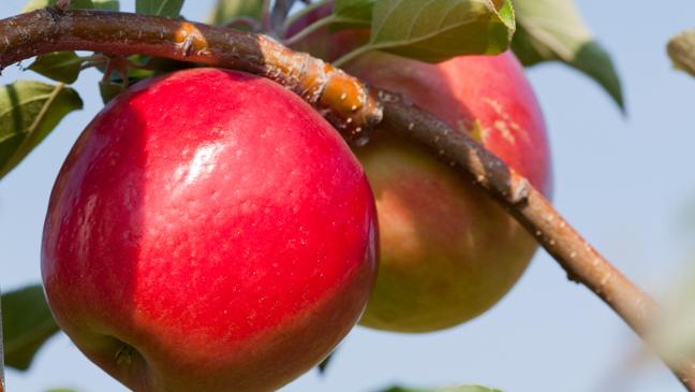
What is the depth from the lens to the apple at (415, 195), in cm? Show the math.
Edge pixels: (364, 30), (366, 327)
Actual size parallel to the image plane ≈ 7.4 cm
Apparent size = √((366 - 364)² + (327 - 30)²) = 297 px
Focal length ≈ 2540 px
Distance from the camera = focal length · actual size / apparent size = 2540 · 7.4 / 297 = 63.3 cm
